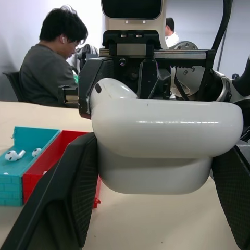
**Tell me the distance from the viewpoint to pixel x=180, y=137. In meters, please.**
0.064 m

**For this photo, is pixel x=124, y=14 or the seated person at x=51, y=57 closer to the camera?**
pixel x=124, y=14

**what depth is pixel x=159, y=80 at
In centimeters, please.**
12.3 cm

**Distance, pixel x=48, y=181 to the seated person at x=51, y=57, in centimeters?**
99.4 cm

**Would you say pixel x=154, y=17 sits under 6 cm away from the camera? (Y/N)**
N

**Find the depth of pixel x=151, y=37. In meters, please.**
0.145 m

